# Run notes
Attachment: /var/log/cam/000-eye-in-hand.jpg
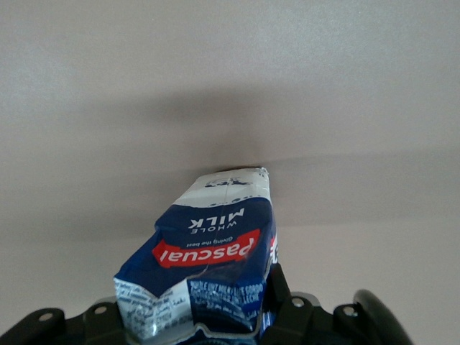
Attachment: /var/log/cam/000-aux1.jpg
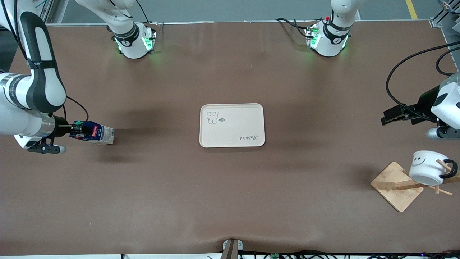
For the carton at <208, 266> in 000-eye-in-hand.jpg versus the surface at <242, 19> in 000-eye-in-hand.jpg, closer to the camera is the carton at <208, 266> in 000-eye-in-hand.jpg.
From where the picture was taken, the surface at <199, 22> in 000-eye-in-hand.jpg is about 26.0 cm away.
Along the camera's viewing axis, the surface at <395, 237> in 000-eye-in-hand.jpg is 32.1 cm out.
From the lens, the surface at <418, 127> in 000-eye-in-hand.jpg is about 27.7 cm away.
